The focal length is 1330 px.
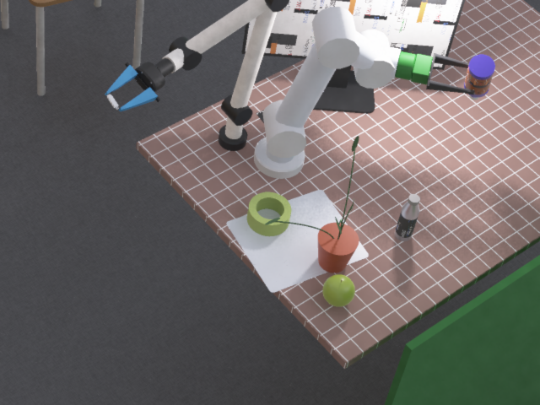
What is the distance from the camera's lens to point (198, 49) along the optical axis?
3.432m

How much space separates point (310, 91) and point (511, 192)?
69.5cm

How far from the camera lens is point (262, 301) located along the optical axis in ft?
14.420

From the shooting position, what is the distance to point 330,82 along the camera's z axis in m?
3.894

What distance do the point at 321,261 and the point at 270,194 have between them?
245mm

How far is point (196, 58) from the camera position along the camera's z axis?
3451mm

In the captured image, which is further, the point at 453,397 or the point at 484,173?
the point at 484,173

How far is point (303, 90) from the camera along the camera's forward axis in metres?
3.456

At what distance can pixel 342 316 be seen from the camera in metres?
3.388

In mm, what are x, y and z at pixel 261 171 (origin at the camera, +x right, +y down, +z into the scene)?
(-25, -85, 3669)

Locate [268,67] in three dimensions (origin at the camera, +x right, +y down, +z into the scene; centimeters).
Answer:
(-0.5, -51.9, 511.7)

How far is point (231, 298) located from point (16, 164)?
921 mm

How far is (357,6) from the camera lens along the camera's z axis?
3658mm

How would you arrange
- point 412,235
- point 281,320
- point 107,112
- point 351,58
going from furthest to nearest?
point 107,112
point 281,320
point 412,235
point 351,58

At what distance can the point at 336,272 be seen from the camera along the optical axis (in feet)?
11.404

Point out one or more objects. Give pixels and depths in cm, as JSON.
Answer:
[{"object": "bottle", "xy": [407, 218], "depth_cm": 350.4}]

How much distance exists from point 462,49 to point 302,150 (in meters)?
0.789

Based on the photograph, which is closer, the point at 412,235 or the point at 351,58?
the point at 351,58
